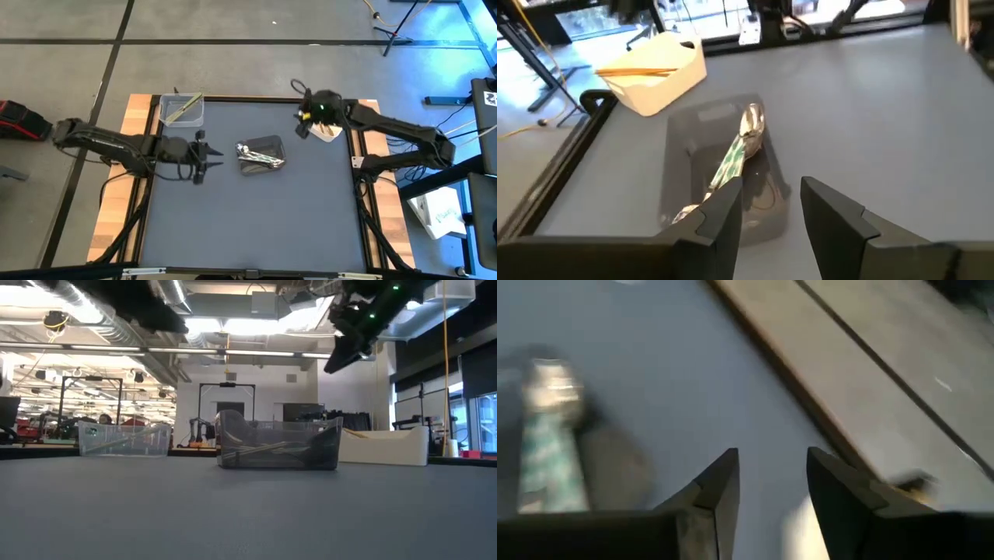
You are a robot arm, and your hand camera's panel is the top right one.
Prompt: Would the gripper still be short of the white tub near (671, 84) after advancing 70 centimetres in the direction it points? Write 1 for yes and 0 for no.
Response: 0

Prompt: Is the white tub near (671, 84) rightward of where the gripper currently is? Write 1 for yes and 0 for no.
Response: 0

